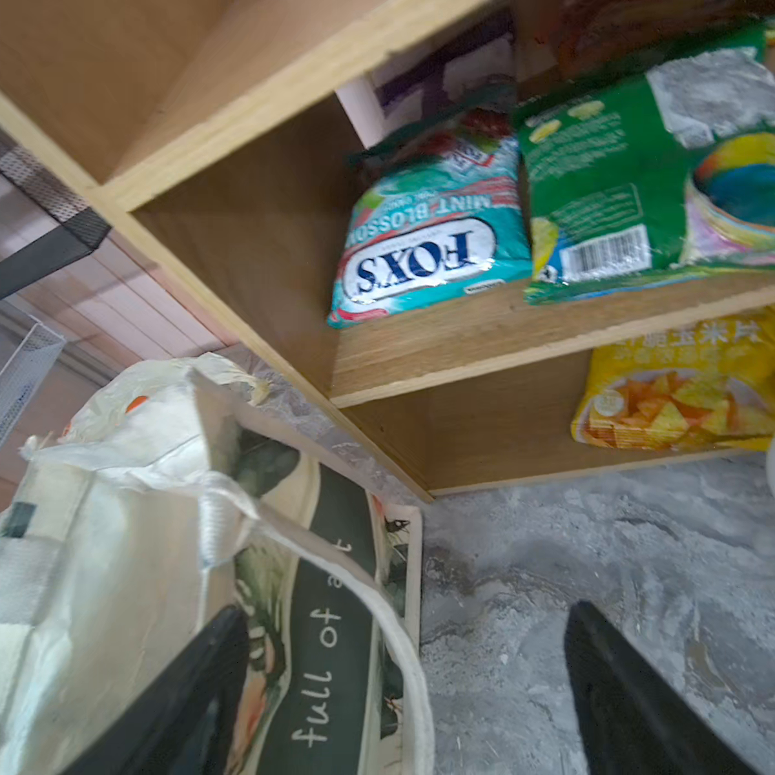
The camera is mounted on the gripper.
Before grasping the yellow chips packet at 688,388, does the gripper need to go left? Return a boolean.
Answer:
false
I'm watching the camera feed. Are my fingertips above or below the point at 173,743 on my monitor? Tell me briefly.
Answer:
In the shot, the fingertips are above the point at 173,743.
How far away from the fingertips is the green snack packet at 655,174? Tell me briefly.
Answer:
Around 21.2 cm to the green snack packet at 655,174.
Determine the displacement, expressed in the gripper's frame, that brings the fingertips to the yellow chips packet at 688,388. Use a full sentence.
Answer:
Move the gripper 20.1 cm to the right, 5.3 cm down and 20.3 cm forward.
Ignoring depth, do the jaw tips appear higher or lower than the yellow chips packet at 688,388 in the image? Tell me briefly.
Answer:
In the image, the jaw tips appear lower than the yellow chips packet at 688,388.
